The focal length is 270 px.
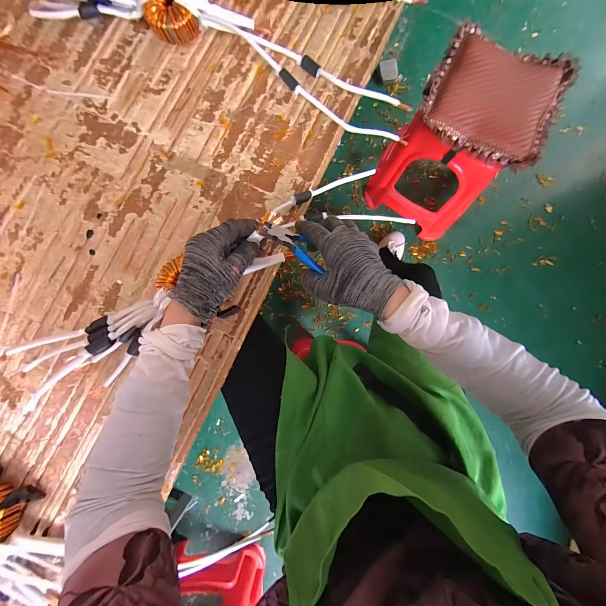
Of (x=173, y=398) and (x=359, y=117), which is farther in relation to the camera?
(x=359, y=117)

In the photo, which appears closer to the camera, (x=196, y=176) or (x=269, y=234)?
(x=269, y=234)

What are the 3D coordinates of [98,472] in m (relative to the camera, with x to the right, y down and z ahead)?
(-0.197, 0.163, 0.262)

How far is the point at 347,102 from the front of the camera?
0.446m

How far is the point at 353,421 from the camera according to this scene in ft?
1.446

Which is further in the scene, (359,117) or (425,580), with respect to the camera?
(359,117)

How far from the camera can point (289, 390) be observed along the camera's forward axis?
465mm

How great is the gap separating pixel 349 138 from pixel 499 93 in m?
0.580

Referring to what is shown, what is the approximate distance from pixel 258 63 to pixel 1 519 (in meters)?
0.747

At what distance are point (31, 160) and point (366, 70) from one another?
55.9 centimetres

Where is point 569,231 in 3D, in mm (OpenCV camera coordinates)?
(1128, -304, 1152)

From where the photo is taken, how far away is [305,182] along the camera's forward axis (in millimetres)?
433

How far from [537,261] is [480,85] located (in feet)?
2.564

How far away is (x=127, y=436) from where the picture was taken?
0.272 meters

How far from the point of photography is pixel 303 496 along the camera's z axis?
15.74 inches

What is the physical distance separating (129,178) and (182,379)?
1.116 feet

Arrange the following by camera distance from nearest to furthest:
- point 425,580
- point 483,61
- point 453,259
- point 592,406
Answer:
point 425,580, point 592,406, point 483,61, point 453,259

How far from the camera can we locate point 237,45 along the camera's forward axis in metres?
0.456

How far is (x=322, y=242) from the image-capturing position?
0.309 meters

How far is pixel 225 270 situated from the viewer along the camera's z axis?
302 mm

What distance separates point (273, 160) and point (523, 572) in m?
0.529

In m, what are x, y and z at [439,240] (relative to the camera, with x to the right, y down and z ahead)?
(0.575, -0.262, 1.144)

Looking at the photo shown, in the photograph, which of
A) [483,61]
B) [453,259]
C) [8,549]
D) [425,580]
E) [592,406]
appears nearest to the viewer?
[425,580]
